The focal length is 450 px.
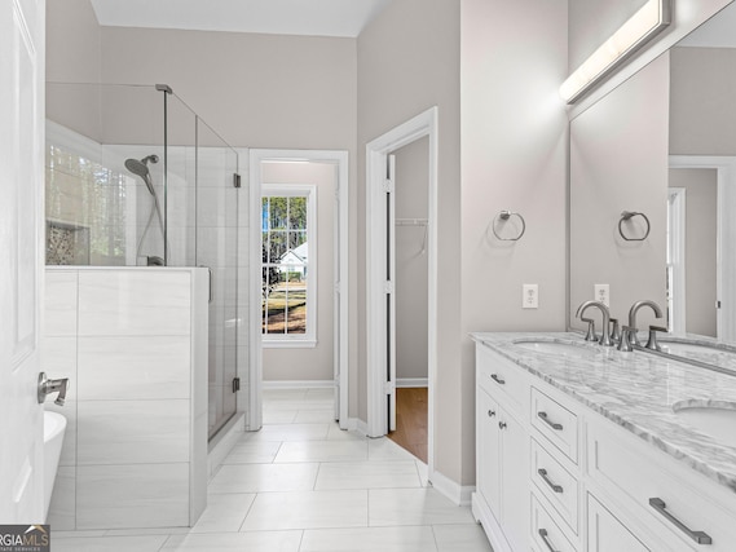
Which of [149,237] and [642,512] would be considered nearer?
[642,512]

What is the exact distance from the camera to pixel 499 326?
7.67 ft

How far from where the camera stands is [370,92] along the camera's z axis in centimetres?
330

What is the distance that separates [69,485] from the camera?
2.14 m

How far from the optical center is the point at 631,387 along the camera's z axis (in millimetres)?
1202

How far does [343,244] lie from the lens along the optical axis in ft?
11.4

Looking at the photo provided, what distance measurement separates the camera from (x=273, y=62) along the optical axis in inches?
138

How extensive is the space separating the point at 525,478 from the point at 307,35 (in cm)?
338

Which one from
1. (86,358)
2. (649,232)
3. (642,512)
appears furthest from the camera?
(86,358)

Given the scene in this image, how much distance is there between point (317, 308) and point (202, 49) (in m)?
2.51

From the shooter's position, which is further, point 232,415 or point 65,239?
point 232,415

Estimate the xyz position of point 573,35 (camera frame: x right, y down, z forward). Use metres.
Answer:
(1.08, -1.27, 2.32)

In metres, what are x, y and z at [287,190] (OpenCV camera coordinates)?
(-0.82, -0.88, 4.65)

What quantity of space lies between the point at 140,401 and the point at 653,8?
2.74m

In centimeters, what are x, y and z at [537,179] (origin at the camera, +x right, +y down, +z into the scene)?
(91, -52, 236)

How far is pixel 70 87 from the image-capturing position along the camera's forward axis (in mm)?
2417

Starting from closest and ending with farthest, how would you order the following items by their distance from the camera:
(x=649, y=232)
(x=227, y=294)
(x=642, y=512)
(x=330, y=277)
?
(x=642, y=512)
(x=649, y=232)
(x=227, y=294)
(x=330, y=277)

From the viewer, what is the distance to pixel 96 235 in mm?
2282

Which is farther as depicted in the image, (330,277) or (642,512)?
(330,277)

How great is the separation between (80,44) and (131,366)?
91.6 inches

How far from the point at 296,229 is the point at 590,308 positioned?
10.6ft

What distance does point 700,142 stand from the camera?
140 centimetres

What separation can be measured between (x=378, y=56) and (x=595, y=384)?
2771mm
